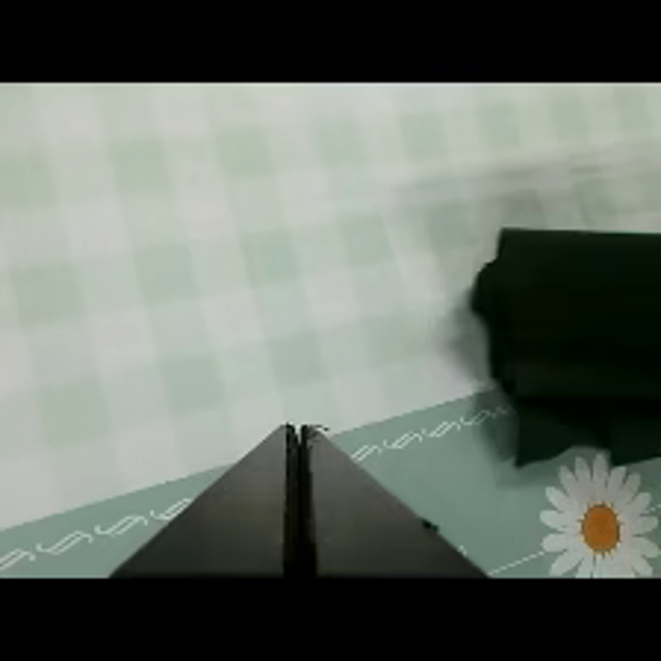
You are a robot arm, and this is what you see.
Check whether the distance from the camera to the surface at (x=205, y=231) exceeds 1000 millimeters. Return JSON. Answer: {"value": false}
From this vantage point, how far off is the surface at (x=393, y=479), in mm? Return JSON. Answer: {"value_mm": 513}
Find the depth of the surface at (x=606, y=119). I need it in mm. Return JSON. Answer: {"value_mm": 645}
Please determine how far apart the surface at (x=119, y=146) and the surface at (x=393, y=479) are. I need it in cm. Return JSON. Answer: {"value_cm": 30.4}
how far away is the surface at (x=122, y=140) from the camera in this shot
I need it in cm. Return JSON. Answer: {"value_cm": 48.9}
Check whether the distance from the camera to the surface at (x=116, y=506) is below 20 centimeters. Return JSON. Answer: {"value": false}
